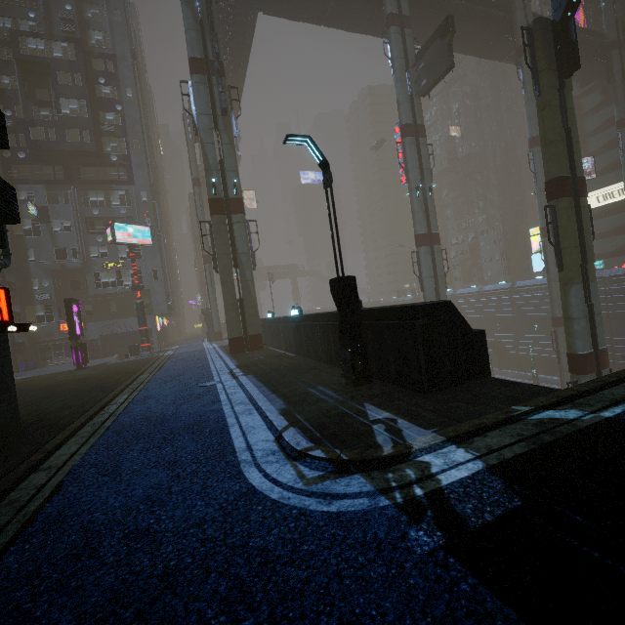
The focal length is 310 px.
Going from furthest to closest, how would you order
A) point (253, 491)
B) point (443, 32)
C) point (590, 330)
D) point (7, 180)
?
point (7, 180), point (443, 32), point (590, 330), point (253, 491)

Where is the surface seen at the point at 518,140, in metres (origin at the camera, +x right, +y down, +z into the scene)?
(46.25, -38.78, 70.31)

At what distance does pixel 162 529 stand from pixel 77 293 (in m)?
41.6

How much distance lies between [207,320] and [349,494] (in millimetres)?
35425

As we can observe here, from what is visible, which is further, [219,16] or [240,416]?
[219,16]

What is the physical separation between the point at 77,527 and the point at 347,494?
3289mm

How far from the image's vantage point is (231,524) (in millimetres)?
3443

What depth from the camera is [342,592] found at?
8.05 ft

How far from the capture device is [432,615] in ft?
7.16

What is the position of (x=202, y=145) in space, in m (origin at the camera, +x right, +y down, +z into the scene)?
(-7.03, -10.65, 19.98)

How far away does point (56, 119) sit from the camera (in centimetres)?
3294

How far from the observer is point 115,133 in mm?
35375

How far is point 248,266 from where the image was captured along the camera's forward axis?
20.6 meters

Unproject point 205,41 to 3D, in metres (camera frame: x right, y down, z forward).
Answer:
(-6.85, -17.37, 20.03)

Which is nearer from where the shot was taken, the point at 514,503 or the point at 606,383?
the point at 514,503

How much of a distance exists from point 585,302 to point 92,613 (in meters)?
21.2

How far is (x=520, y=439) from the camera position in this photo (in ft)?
14.5

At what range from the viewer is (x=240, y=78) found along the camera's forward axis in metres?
35.6

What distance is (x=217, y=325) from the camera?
36.3 meters

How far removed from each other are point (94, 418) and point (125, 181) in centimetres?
3537

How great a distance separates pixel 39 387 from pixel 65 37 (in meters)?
38.1

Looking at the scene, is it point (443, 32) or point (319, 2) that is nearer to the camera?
point (443, 32)

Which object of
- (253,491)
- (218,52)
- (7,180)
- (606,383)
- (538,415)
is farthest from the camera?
(7,180)
